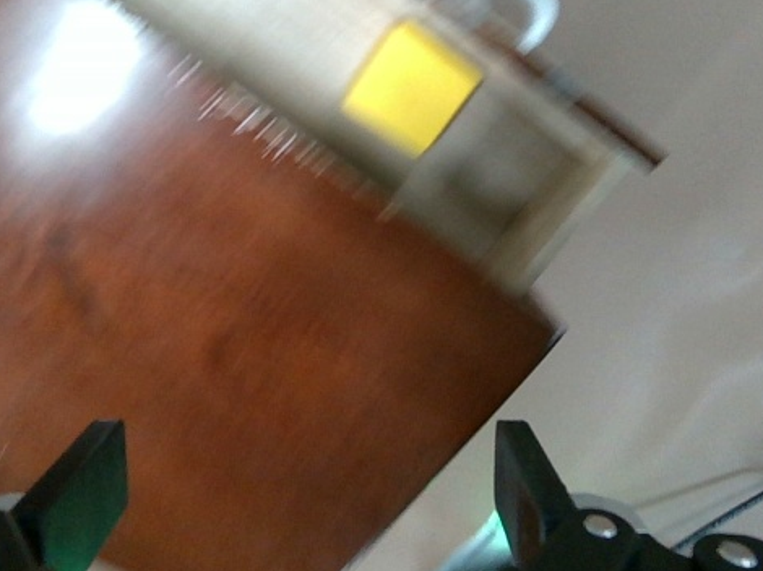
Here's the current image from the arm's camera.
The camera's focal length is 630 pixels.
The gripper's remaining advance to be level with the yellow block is 16.7 centimeters.
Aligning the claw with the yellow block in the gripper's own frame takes 4.3 centimeters right and 10.7 centimeters up.
